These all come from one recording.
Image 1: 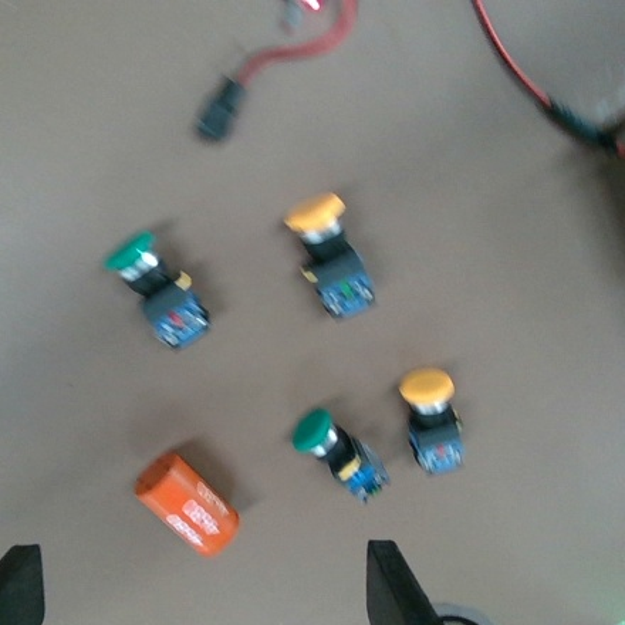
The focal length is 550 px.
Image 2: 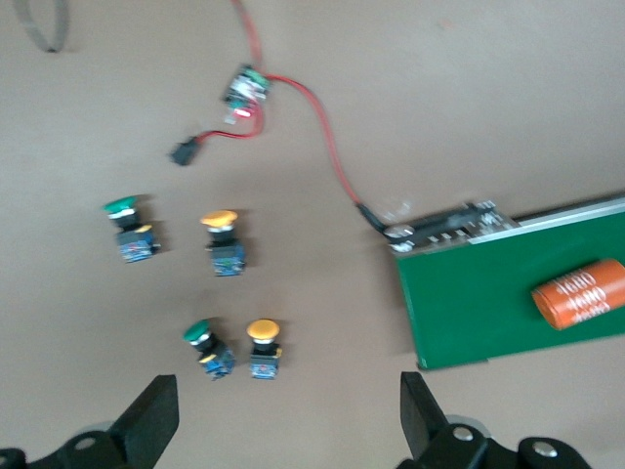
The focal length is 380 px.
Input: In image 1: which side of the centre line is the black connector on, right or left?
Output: left
